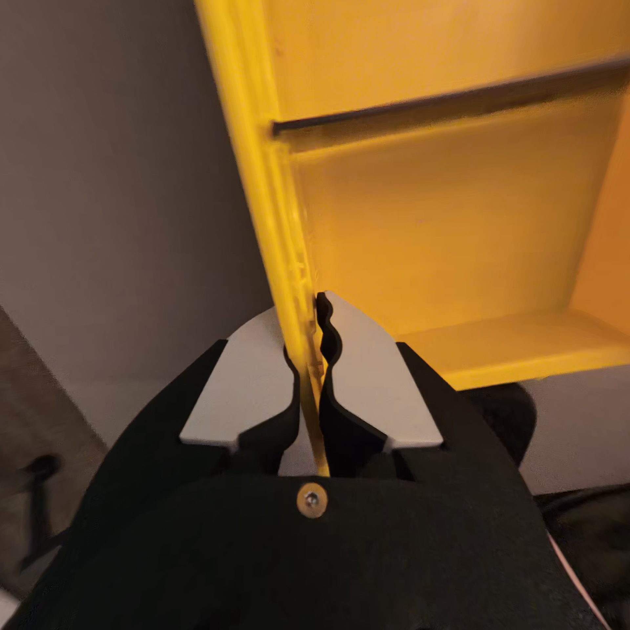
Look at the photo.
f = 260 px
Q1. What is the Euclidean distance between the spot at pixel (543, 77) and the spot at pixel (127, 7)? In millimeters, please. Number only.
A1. 180

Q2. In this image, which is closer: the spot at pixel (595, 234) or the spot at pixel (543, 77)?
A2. spot at pixel (543, 77)

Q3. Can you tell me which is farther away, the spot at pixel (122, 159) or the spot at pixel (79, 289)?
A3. spot at pixel (79, 289)

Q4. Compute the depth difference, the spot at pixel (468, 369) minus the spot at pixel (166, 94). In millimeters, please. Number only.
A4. 31

